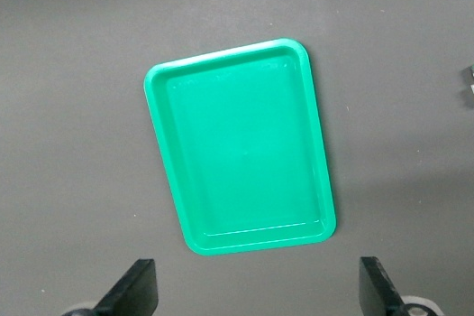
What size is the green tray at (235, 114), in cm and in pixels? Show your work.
Actual size ≈ 33.0 cm
Edge pixels: (222, 51), (262, 249)
Apparent size = √((262 − 222)² + (249 − 51)²) = 202 px
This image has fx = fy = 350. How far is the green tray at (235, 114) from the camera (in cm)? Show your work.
Distance = focal length × actual size / apparent size = 350 × 33.0 / 202 = 57.2 cm
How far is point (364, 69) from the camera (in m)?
0.54
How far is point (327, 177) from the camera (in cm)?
55.5
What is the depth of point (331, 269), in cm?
62.0
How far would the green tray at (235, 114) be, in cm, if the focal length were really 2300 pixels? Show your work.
Distance = focal length × actual size / apparent size = 2300 × 33.0 / 202 = 375.7 cm
